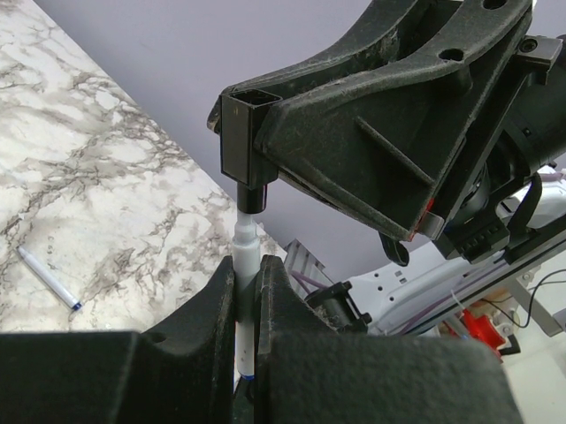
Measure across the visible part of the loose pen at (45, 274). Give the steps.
True span ≈ 8.4 cm
Edges: (18, 247), (79, 308)
Apparent span = √((79 − 18)² + (308 − 247)²) = 86 px
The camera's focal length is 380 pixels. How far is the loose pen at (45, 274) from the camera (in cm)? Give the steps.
Distance = focal length × true span / apparent span = 380 × 8.4 / 86 = 37.1 cm
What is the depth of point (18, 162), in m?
0.44
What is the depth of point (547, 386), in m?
2.14
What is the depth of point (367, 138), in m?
0.12
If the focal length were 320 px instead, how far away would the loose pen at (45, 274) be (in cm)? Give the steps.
Distance = focal length × true span / apparent span = 320 × 8.4 / 86 = 31.3 cm
